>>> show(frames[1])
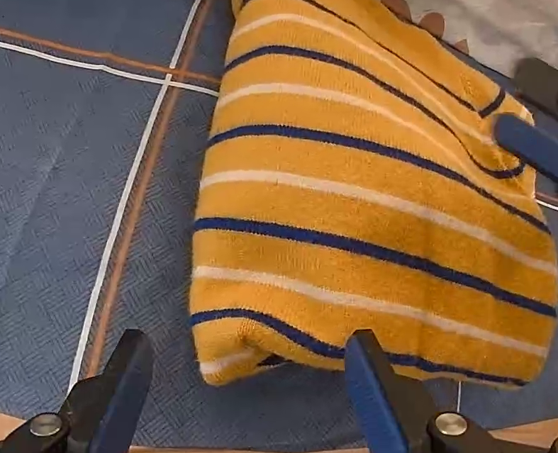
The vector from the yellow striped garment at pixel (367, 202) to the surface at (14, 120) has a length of 175 millimeters.
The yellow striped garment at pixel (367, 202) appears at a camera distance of 186 millimeters.
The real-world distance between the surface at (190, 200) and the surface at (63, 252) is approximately 65 millimeters.
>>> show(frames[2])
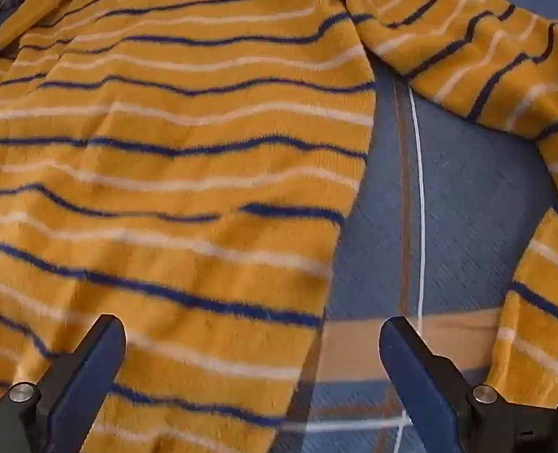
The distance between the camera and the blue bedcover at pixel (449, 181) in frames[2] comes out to 152 millimeters.
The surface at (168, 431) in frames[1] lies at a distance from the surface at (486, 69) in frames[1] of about 412 millimeters.
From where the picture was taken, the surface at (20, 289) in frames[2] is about 144 millimeters away.
